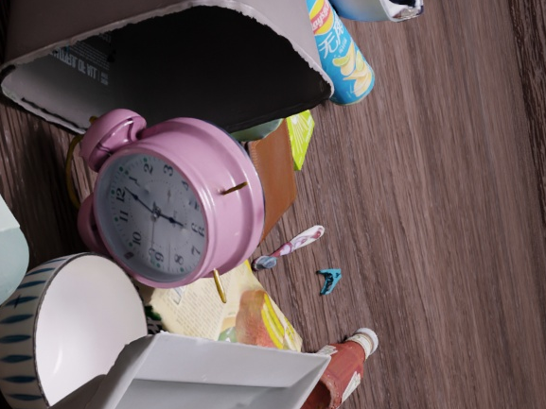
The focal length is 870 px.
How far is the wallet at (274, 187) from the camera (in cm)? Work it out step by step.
Edge pixels: (285, 120), (261, 241)
Actual size across the line of sight ≈ 12.8 cm
Size in pixels = √((285 - 261)² + (241 - 120)²) = 123 px
Distance from the camera = focal length · actual size / size in pixels = 870 · 12.8 / 123 = 90.5 cm
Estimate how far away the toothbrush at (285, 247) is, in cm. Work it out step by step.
Edge pixels: (253, 269), (324, 227)
Actual size across the line of sight ≈ 9.4 cm
Size in pixels = √((324 - 253)² + (269 - 227)²) = 82 px
Distance from the camera = focal length · actual size / size in pixels = 870 · 9.4 / 82 = 99.7 cm
